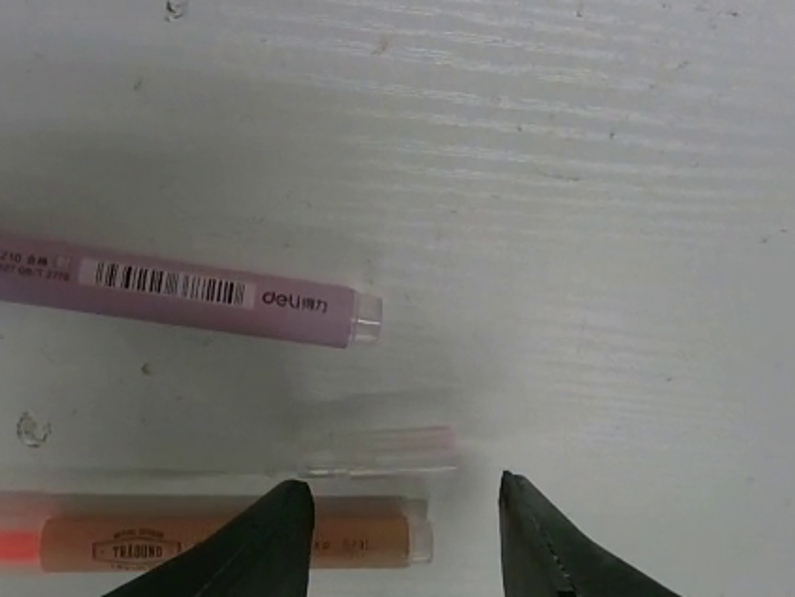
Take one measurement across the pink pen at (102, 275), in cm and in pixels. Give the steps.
Physical size ≈ 1.1 cm
Edges: (97, 314), (106, 251)
Size in the image = √((106 − 97)² + (314 − 251)²) = 64 px
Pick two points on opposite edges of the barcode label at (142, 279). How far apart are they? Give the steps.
Physical size ≈ 2.9 cm
Edges: (79, 270), (252, 296)
Size in the image = √((252 − 79)² + (296 − 270)²) = 175 px
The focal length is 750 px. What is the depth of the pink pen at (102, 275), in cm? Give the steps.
Depth = focal length × physical size / size in the image = 750 × 1.1 / 64 = 12.9 cm
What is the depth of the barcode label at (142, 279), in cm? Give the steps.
Depth = focal length × physical size / size in the image = 750 × 2.9 / 175 = 12.4 cm
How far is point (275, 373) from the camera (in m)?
0.146
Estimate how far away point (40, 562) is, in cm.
15.0
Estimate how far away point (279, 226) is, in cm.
13.2
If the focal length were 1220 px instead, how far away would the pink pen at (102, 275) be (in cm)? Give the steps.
Depth = focal length × physical size / size in the image = 1220 × 1.1 / 64 = 21.0 cm
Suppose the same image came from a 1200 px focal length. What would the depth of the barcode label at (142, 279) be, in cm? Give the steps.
Depth = focal length × physical size / size in the image = 1200 × 2.9 / 175 = 19.9 cm
